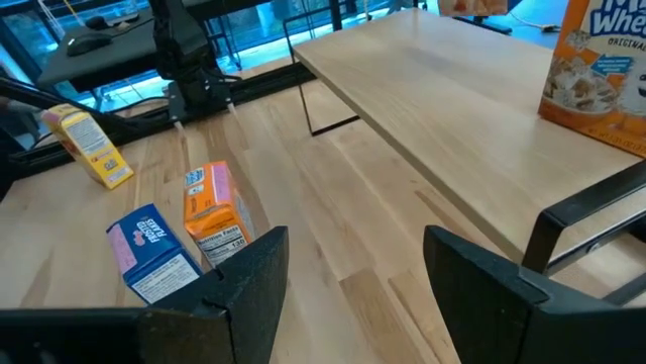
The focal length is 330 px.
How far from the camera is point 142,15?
3.839 feet

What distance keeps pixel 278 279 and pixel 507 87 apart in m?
0.269

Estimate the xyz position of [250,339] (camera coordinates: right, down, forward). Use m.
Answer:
(-0.017, 0.034, 0.071)

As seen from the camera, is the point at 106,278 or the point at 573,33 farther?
the point at 106,278

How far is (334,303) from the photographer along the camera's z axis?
316 millimetres

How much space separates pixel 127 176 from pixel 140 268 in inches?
14.71

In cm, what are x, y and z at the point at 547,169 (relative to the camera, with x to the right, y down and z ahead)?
(13.4, -0.8, 19.9)

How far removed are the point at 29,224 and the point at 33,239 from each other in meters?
0.045

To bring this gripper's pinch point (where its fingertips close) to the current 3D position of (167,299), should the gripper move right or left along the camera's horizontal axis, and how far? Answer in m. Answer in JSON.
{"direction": "left", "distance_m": 0.042}

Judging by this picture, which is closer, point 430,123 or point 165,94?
point 430,123

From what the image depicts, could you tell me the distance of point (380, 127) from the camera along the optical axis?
270mm

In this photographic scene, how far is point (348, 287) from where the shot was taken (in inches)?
12.85

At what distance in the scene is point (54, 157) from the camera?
0.608 metres

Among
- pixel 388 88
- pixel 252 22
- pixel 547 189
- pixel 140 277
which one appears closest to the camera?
pixel 547 189

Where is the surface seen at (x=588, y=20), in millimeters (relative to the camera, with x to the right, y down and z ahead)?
(148, -92, 184)

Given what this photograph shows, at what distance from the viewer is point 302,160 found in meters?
0.497

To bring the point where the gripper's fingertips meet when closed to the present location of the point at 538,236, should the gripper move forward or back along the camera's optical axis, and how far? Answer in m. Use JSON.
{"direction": "forward", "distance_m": 0.036}

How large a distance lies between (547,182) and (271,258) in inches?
7.09

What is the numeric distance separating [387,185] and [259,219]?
16.9 centimetres

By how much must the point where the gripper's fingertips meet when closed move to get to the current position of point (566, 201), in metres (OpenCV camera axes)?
(0.092, -0.010, 0.030)

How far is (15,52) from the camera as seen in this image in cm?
275.8

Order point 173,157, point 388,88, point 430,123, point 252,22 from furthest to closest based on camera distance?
point 252,22, point 173,157, point 388,88, point 430,123

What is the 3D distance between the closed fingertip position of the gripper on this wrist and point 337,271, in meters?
0.245

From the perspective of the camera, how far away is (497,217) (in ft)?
0.589

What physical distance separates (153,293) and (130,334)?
23.8 cm

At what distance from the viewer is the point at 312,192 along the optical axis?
1.446 ft

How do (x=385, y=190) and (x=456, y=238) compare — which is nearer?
(x=456, y=238)
